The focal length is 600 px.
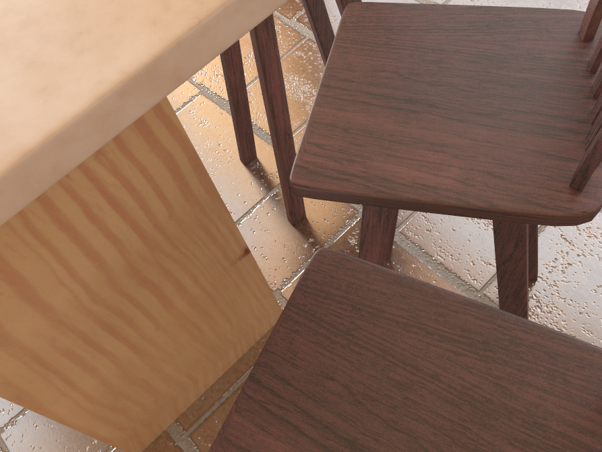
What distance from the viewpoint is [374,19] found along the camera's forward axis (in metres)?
1.00

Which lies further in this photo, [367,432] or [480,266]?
[480,266]

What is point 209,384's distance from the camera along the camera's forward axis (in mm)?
1621

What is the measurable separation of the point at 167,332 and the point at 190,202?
36 centimetres

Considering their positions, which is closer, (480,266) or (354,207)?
(480,266)

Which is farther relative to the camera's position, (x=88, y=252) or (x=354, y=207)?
(x=354, y=207)

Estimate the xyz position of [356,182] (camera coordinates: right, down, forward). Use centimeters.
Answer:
(8, -6, 84)

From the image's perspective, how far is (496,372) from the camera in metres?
0.68

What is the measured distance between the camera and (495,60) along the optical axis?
0.91m

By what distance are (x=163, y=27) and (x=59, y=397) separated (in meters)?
0.96

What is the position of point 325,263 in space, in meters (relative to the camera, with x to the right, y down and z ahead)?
(0.03, 0.05, 0.79)

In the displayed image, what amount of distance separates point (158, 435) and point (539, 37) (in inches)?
51.5

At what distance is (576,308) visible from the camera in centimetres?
155

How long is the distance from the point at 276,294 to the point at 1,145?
4.39 ft

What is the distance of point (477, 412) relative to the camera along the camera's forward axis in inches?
25.9

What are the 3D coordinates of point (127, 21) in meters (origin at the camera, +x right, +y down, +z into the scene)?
(-0.14, -0.16, 0.48)

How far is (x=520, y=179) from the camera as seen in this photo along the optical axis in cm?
80

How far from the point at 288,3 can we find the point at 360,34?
4.94 feet

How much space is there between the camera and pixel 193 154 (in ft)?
3.46

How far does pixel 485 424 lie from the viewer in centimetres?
65

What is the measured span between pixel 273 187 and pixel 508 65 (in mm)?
1112

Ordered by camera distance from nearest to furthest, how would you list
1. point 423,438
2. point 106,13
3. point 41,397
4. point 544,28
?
1. point 106,13
2. point 423,438
3. point 544,28
4. point 41,397

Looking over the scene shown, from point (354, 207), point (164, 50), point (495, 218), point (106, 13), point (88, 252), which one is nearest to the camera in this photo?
point (164, 50)
